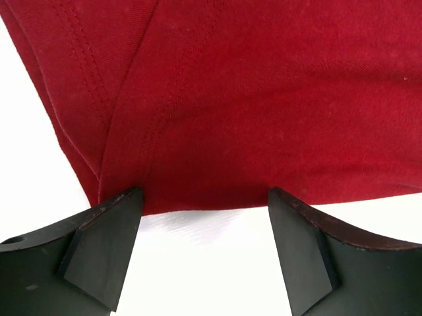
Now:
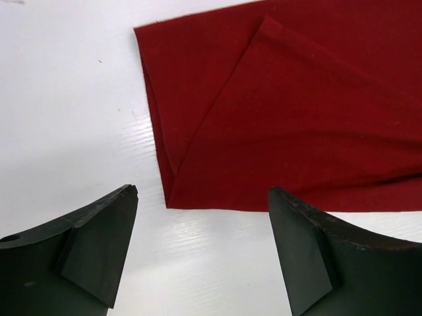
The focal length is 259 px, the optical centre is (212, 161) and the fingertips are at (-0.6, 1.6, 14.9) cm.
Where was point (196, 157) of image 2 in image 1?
[126, 139]
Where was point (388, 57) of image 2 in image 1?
out of view
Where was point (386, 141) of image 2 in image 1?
out of view
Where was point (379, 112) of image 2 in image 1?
out of view
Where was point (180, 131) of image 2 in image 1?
[88, 98]
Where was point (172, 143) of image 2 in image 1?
[76, 119]
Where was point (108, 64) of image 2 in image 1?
out of view
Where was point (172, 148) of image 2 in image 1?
[78, 131]
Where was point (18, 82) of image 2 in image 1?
out of view
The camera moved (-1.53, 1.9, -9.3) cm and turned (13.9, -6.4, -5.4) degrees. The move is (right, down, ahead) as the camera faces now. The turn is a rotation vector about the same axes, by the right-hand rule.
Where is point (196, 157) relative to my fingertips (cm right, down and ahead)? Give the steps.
Match in image 1: (126, 139)
Lens distortion: small
Corrected for the turn = (126, 139) rotated by (-13.9, 6.4, 5.4) degrees = (156, 195)
Parallax in x = 156 − 196 = -40 px
Pixels from centre = 156 − 212 = -56 px
Depth = (focal length × move right − pixels from centre × move ahead) / parallax = (259 × (-1.53) − (-56) × (-9.3)) / (-40) = (-396.27 − 520.8) / (-40) = -917.07 / (-40) = 22.9 cm
Right of the camera = (x − centre x) × depth / focal length = (196 − 212) × 22.9 / 259 = -1.4 cm
Down from the camera = (y − centre y) × depth / focal length = (157 − 161) × 22.9 / 259 = -0.4 cm
Offset = (right, down, depth) − fingertips = (-1.4, -0.4, 22.9) − (-0.6, 1.6, 14.9) = (-0.8, -2.0, 8.0) cm
Would the fingertips close on that exact spot? no
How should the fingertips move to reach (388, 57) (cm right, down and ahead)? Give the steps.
Match in image 1: out of view, so can't triangulate
Depth by eye ≈ 22.3 cm
Right of the camera ≈ 15.4 cm
Down from the camera ≈ -9.1 cm
Offset = (right, down, depth) − fingertips = (15.4, -9.1, 22.3) − (-0.6, 1.6, 14.9) = (16.0, -10.7, 7.4) cm
Would the fingertips close on that exact spot? no
